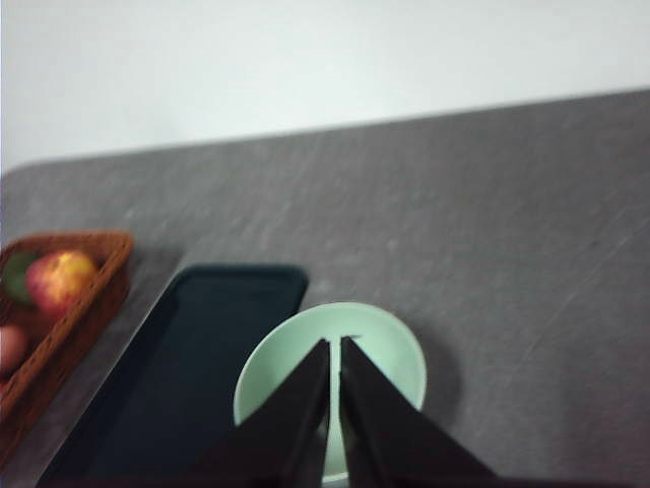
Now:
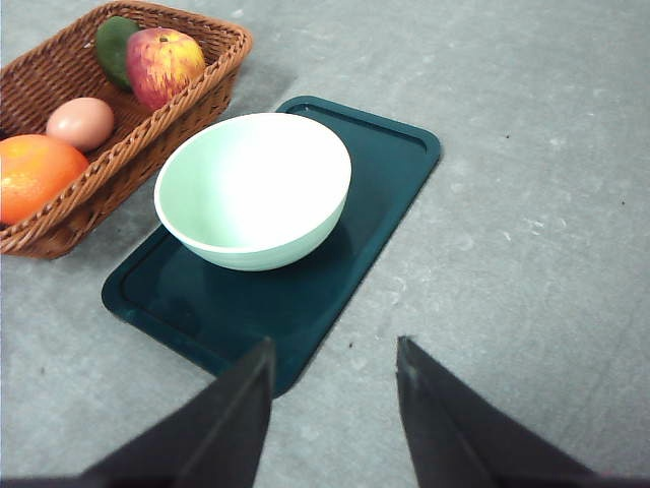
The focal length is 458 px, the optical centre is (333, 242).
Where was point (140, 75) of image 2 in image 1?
[41, 297]
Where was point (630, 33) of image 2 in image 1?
[432, 141]
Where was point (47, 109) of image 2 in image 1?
out of view
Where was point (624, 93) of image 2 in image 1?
[435, 189]
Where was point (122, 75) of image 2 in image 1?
[29, 299]
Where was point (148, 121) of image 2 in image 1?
[50, 335]
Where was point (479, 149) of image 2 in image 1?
[336, 267]
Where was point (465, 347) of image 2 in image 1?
hidden
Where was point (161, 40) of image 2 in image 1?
[55, 262]
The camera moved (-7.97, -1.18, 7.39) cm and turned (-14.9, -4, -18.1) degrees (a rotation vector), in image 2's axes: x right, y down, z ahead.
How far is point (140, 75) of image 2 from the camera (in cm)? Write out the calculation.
Same point in image 1: (41, 297)
Lens distortion: small
With the camera's turn undone = (41, 297) rotated by (14.9, 4, 18.1) degrees = (92, 92)
Shift in x = 92 - 140 = -48 px
Pixels from centre = 92 - 333 = -241 px
Depth = (focal length * move right - pixels from centre * move ahead) / shift = (458 * (-7.97) - (-241) * 7.39) / (-48) = (-3650.26 - (-1780.99)) / (-48) = -1869.27 / (-48) = 38.9 cm
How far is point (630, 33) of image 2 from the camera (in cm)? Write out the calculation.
Same point in image 1: (432, 141)
Lens distortion: small
With the camera's turn undone = (432, 141) rotated by (14.9, 4, 18.1) degrees = (526, 51)
Shift in x = 526 - 630 = -104 px
Pixels from centre = 526 - 333 = 193 px
Depth = (focal length * move right - pixels from centre * move ahead) / shift = (458 * (-7.97) - 193 * 7.39) / (-104) = (-3650.26 - 1426.27) / (-104) = -5076.53 / (-104) = 48.8 cm
